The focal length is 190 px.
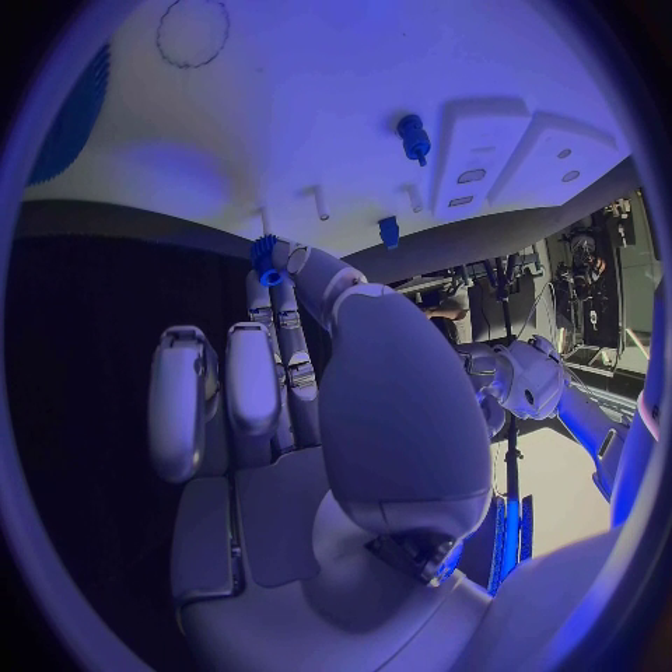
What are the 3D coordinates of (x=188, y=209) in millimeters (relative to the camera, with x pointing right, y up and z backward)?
(-92, 65, -91)

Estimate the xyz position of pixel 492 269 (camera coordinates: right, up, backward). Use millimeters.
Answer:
(647, 212, -579)

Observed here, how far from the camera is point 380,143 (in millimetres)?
87

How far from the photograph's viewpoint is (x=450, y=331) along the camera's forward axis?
175.9 centimetres

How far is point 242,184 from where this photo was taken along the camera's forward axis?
0.09m

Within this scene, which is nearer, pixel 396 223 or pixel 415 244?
pixel 396 223

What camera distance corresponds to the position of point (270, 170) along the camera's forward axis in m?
0.09

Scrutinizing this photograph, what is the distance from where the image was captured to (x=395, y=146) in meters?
0.09

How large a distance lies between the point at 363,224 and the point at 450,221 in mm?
125

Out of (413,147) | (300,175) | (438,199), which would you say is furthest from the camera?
(438,199)

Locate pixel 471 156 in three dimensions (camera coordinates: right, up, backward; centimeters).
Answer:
(9.3, 9.5, -8.3)

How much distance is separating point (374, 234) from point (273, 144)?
0.17 meters

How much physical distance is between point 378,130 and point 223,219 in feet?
0.37

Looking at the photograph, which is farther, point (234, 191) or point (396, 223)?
point (396, 223)

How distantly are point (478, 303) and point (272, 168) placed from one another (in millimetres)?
1471

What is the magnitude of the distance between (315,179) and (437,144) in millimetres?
83

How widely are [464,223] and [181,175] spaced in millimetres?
310

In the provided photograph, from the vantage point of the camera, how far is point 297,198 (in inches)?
4.85

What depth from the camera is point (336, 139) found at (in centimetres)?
8.0

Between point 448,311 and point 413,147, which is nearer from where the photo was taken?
point 413,147

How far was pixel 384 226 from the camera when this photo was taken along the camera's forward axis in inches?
7.24

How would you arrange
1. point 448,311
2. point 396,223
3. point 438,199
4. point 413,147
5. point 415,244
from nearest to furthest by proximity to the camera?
point 413,147 → point 438,199 → point 396,223 → point 415,244 → point 448,311

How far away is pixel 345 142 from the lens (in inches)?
3.28
